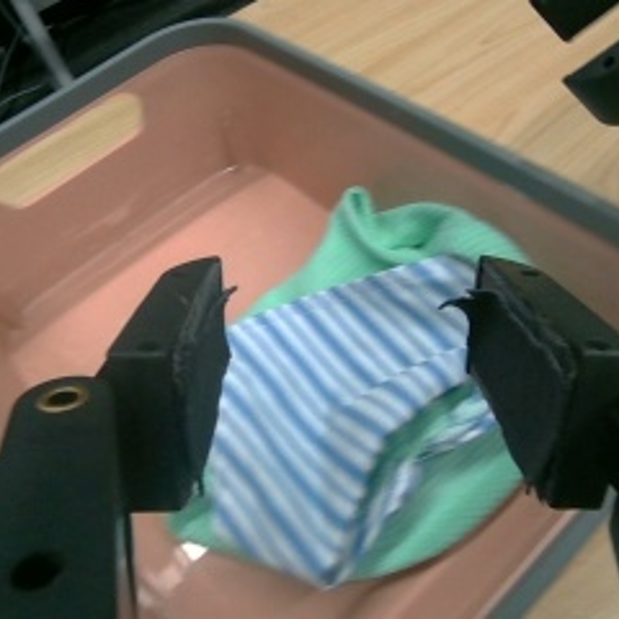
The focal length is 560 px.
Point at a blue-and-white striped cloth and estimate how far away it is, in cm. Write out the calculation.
Pixel: (344, 359)
Opposite edges: (312, 580), (359, 279)
Apparent span = √((359 - 312)² + (580 - 279)²) = 305 px
Physical span ≈ 11.0 cm
Distance from the camera = focal length × physical span / apparent span = 560 × 11.0 / 305 = 20.2 cm
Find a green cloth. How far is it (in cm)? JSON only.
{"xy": [375, 241], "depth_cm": 23.5}
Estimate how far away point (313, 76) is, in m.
0.24
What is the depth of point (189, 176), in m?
0.32
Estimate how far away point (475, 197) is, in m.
0.20
